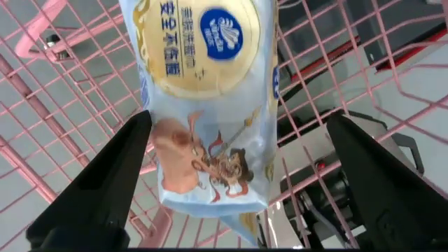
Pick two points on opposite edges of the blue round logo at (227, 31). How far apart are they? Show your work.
Physical size ≈ 1.7 cm
Opposite edges: (203, 38), (241, 28)
Apparent size = √((241 - 203)² + (38 - 28)²) = 39 px
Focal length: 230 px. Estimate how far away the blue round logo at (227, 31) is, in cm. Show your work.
Depth = focal length × physical size / apparent size = 230 × 1.7 / 39 = 10.0 cm
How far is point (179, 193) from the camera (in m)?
0.130
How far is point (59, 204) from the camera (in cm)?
7.3
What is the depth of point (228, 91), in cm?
10.8
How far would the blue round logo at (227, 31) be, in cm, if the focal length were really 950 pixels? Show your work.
Depth = focal length × physical size / apparent size = 950 × 1.7 / 39 = 41.4 cm
